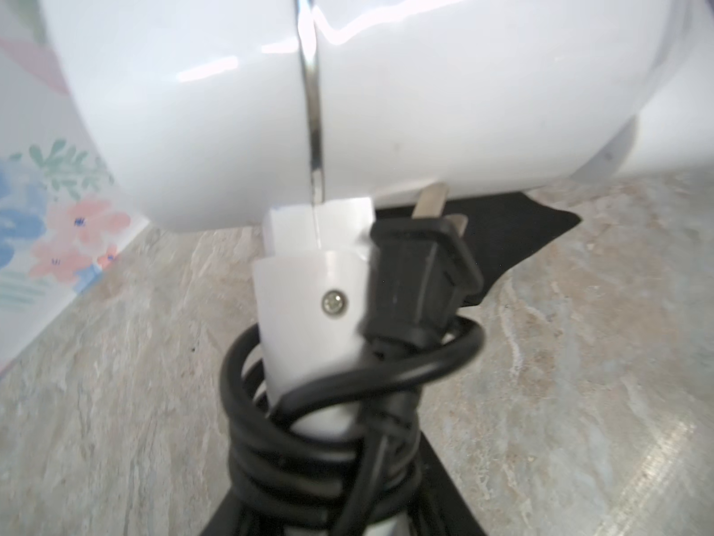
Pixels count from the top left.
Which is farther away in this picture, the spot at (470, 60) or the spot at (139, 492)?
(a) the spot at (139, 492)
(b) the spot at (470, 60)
a

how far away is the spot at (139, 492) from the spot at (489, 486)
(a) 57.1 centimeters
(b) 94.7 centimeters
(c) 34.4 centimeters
c

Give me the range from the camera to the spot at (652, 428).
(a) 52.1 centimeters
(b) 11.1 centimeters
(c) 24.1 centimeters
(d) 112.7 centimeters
c

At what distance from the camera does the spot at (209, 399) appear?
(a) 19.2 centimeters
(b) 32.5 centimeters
b

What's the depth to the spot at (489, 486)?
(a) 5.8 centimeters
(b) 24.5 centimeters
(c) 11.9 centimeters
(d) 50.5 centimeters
b

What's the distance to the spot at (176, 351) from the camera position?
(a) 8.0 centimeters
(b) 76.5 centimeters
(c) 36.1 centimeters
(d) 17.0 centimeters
c

